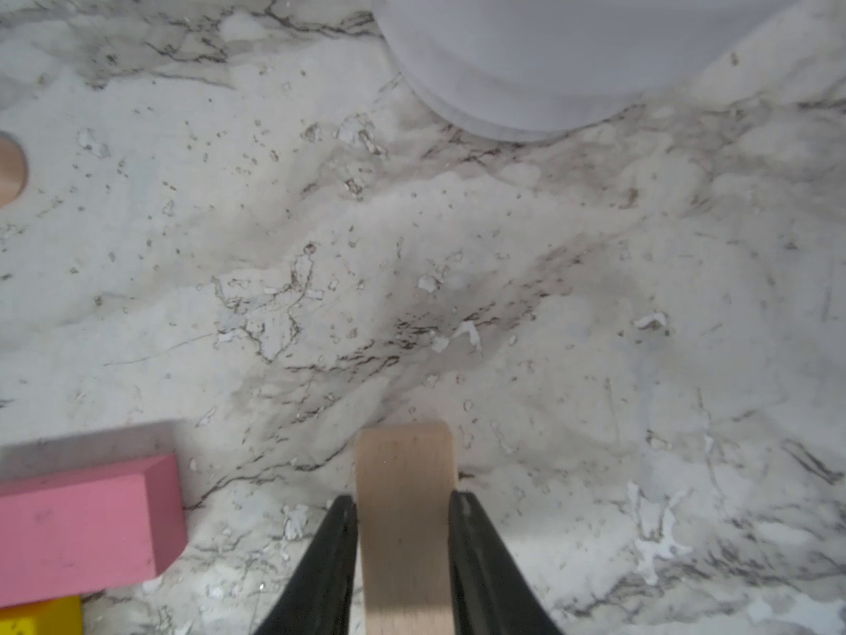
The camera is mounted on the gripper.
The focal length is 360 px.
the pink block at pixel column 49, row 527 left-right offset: left 0.10 metres
